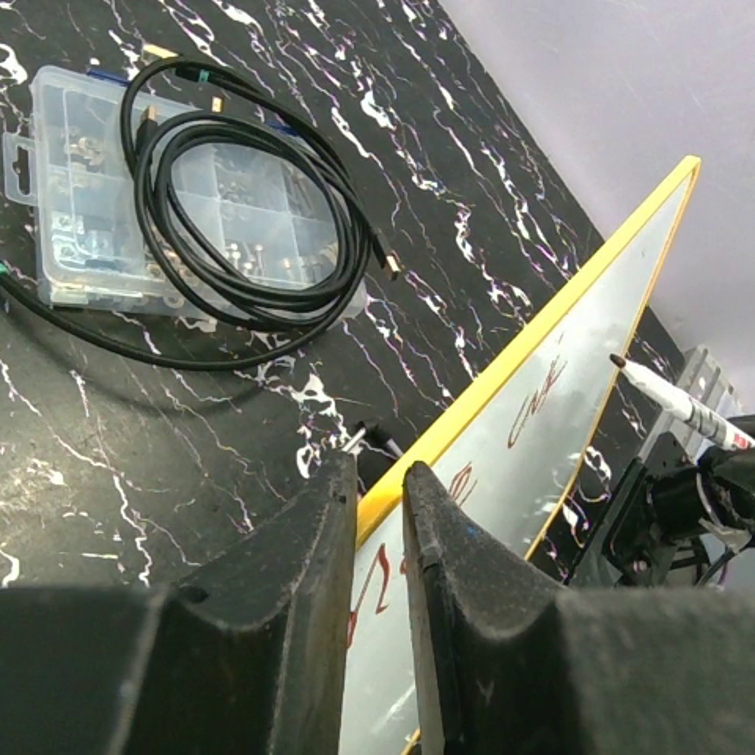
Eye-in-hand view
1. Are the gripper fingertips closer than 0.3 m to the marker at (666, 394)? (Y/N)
Y.
